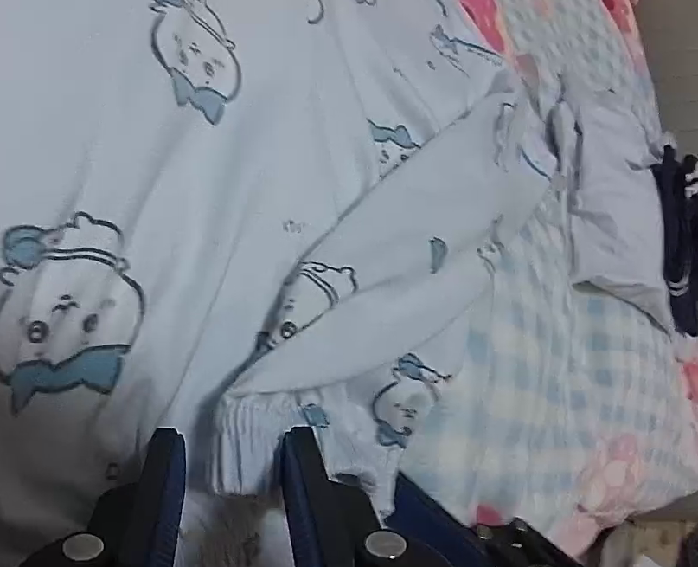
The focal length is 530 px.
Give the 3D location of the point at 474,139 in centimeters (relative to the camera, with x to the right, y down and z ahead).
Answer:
(6.4, -7.1, 25.6)

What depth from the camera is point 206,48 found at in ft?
0.429

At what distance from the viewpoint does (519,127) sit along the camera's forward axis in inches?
13.29

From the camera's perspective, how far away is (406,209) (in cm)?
18.9

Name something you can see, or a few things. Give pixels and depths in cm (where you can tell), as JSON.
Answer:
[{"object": "gathered waistband", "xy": [246, 444], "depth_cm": 11.7}, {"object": "dark navy garment", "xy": [688, 245]}]

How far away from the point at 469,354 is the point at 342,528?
14.0cm

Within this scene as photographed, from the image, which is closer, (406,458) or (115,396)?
(115,396)

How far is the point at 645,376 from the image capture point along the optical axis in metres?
0.424

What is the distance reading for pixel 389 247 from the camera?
17.5cm

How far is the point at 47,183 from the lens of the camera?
9.1cm

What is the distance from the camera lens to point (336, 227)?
159 millimetres

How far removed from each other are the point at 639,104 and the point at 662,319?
36.6cm

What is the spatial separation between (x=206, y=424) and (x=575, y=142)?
0.415 meters

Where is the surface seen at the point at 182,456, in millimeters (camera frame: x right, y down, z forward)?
(-33, 36, 102)

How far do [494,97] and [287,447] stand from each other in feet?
0.876

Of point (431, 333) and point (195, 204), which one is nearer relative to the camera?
point (195, 204)

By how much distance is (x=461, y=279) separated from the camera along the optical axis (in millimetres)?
204

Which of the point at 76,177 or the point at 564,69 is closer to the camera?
the point at 76,177
